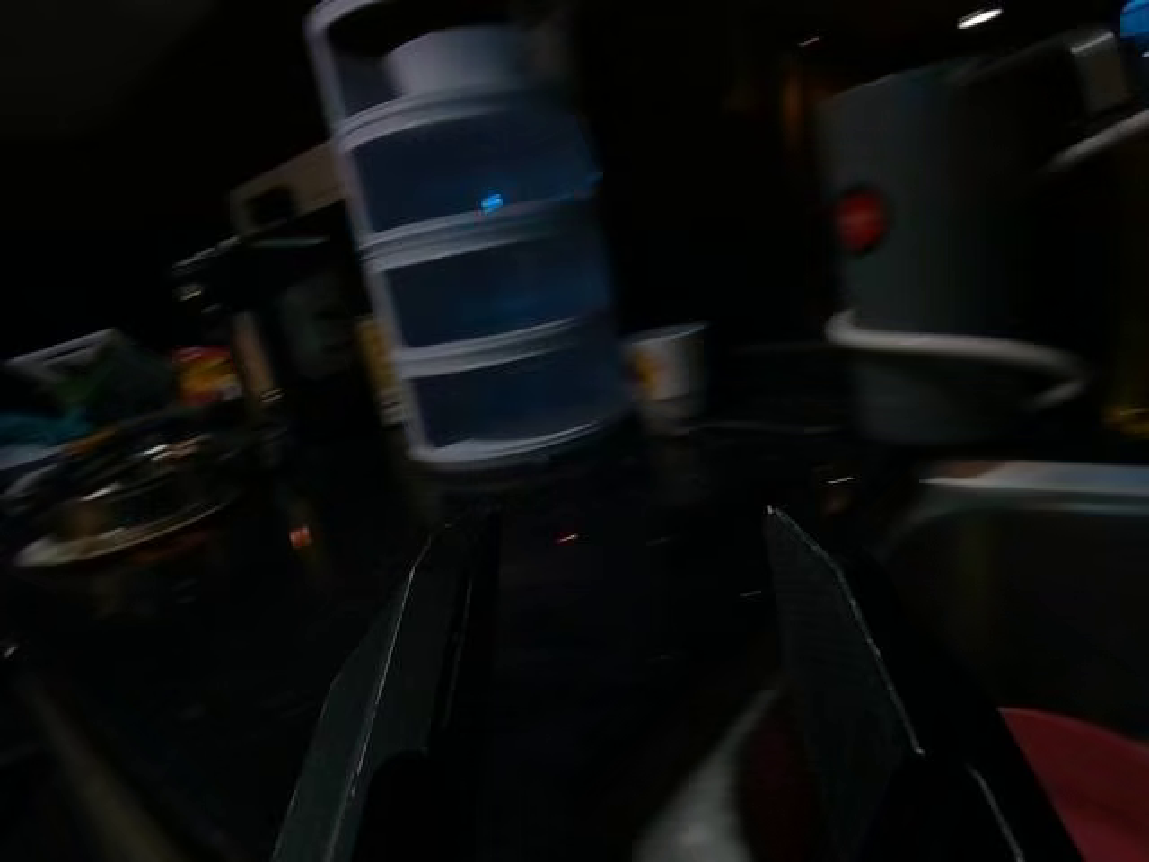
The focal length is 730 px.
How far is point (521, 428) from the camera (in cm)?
67.5
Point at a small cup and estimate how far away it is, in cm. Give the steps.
Position in the image: (665, 358)
Endpoints: (632, 378), (704, 378)
Size in the image = 704 − 632 = 72 px
Actual size ≈ 6.6 cm
Depth = focal length × actual size / size in the image = 730 × 6.6 / 72 = 66.9 cm
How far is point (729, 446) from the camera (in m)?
0.578
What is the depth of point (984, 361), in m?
0.453
